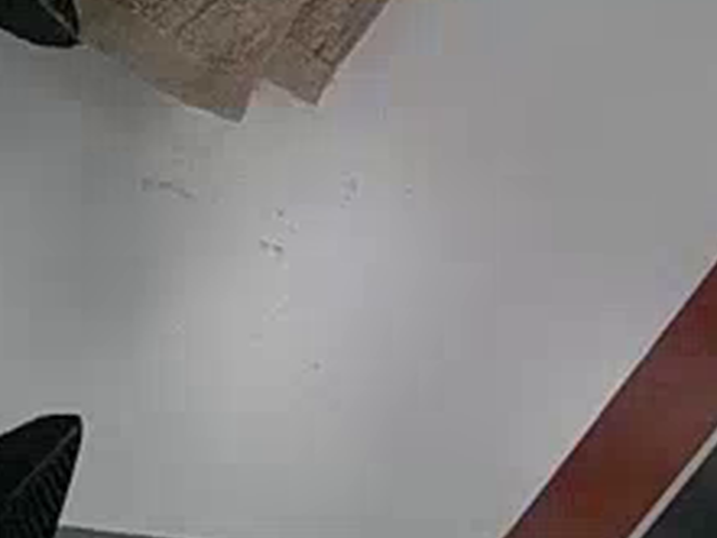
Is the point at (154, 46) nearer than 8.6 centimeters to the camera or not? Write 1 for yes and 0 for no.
0
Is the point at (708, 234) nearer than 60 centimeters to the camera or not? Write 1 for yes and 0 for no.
1
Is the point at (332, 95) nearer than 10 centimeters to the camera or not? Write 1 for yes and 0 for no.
0
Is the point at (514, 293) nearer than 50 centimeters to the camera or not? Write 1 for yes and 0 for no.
1
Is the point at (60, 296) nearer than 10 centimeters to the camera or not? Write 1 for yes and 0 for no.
0
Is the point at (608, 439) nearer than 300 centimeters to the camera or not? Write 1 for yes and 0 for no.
1
